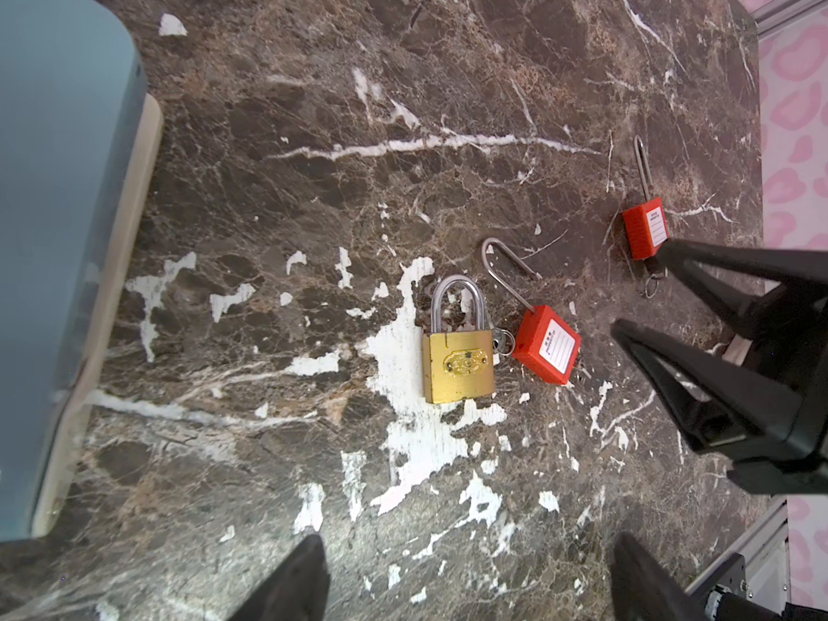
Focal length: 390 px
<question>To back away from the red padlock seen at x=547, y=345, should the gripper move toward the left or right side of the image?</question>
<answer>left</answer>
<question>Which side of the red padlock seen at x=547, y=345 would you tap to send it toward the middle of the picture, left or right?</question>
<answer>right</answer>
